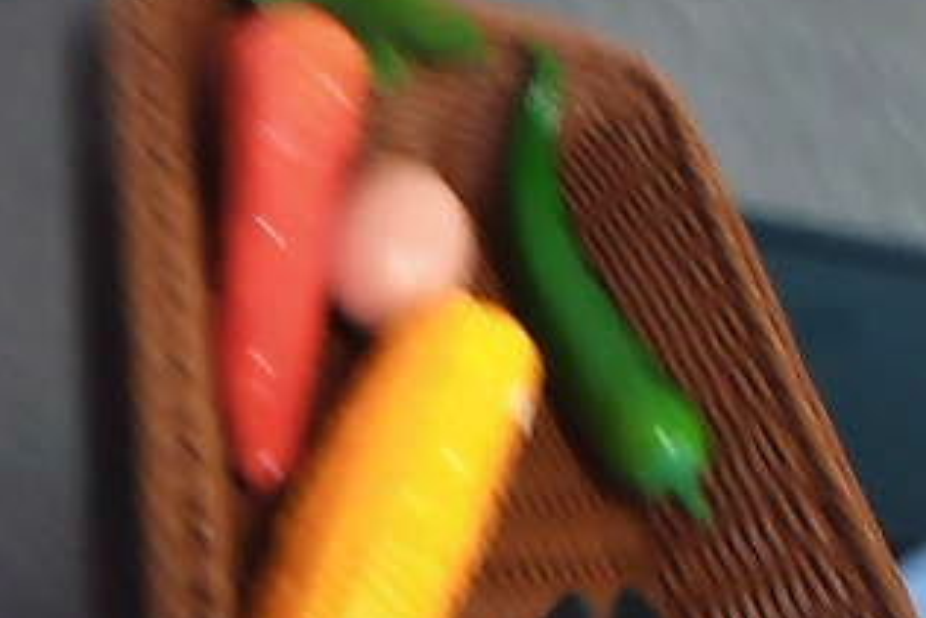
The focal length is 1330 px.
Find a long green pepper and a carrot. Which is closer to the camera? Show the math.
Long green pepper: pixel (599, 338), depth ≈ 40.1 cm
Carrot: pixel (279, 265), depth ≈ 35.1 cm
Depths: 35.1 < 40.1
Closer: carrot
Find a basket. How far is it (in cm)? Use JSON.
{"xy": [786, 601], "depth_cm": 36.9}
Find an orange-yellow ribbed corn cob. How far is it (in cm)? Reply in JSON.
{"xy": [391, 537], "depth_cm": 30.2}
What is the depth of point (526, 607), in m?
0.360
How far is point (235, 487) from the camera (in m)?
0.332
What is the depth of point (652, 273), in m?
0.439
